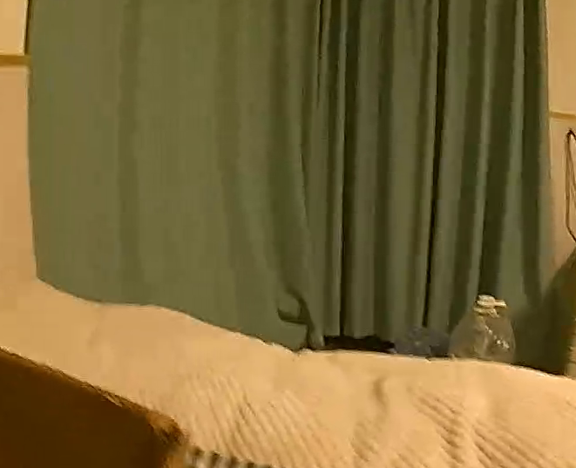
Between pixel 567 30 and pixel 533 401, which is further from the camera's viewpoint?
pixel 567 30

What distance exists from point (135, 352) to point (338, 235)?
1875mm

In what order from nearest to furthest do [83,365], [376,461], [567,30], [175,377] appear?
[376,461] < [175,377] < [83,365] < [567,30]

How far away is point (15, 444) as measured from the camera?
41.7cm

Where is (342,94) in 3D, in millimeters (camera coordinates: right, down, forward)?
(234, -645, 2404)

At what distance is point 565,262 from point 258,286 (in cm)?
126.5

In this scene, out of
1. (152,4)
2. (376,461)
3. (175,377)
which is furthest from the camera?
(152,4)

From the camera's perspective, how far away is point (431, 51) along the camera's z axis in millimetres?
2236

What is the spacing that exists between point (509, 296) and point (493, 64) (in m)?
1.002

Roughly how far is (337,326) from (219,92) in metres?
1.317

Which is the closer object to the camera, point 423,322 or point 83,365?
point 83,365

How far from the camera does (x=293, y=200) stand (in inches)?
84.22

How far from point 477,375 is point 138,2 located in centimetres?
120.7

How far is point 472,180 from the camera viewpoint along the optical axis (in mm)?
2212

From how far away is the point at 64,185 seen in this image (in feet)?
3.660

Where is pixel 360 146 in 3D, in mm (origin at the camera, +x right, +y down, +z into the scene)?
(317, -402, 2419)

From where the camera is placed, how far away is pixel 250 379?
1.924ft

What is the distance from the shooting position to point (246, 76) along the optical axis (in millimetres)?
1746

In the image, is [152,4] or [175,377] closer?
[175,377]

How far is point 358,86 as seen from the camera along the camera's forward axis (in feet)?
7.823

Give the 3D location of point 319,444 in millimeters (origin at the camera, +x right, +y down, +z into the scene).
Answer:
(27, 193, 471)

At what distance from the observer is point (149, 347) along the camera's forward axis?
681 mm

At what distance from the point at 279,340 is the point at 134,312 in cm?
127.8
